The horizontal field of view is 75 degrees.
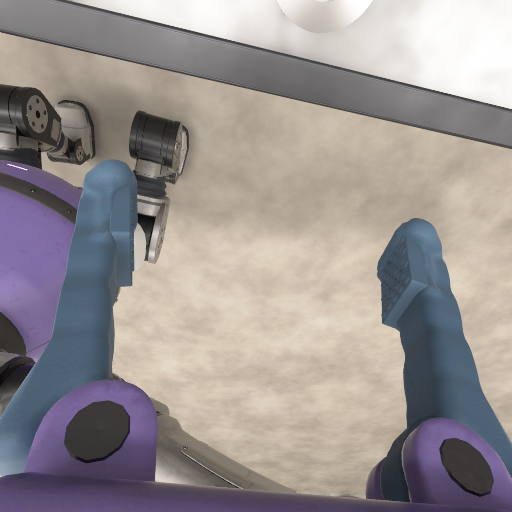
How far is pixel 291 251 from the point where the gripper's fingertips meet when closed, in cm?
137.6

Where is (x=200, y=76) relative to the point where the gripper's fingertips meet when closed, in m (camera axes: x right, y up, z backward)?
(-0.055, 0.149, -0.169)

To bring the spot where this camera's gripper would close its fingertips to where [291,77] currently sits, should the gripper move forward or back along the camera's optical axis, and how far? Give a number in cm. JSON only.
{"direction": "forward", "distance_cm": 16.8}

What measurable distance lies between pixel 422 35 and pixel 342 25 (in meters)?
0.073

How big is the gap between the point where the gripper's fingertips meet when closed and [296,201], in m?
1.239

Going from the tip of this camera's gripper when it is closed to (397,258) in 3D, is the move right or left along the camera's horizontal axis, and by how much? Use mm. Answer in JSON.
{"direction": "right", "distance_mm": 48}

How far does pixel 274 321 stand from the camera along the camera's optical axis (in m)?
1.795

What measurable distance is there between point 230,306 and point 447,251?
1.059 metres

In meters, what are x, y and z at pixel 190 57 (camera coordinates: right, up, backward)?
(-0.058, 0.175, -0.294)

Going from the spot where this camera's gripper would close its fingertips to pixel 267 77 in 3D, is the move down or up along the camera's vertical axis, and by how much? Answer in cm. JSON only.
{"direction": "up", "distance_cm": 14.8}

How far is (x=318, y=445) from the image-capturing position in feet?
8.961

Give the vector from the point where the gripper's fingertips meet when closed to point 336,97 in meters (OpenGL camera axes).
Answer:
(0.071, 0.135, -0.179)

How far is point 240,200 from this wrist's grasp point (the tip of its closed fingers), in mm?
1229

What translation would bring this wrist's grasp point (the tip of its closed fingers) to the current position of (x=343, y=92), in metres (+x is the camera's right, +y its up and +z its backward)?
(0.077, 0.138, -0.176)

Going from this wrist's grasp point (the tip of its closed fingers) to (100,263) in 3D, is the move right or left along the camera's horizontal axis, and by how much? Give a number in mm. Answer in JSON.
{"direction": "left", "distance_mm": 44}

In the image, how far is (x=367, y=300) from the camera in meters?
1.692

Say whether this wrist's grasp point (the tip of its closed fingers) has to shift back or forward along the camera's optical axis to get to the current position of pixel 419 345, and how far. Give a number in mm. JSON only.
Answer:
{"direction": "back", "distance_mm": 41}

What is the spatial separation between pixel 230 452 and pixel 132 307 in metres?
1.826

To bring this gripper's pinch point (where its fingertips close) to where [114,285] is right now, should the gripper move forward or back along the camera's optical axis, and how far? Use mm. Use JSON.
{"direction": "back", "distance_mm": 42}

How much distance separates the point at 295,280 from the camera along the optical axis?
63.41 inches
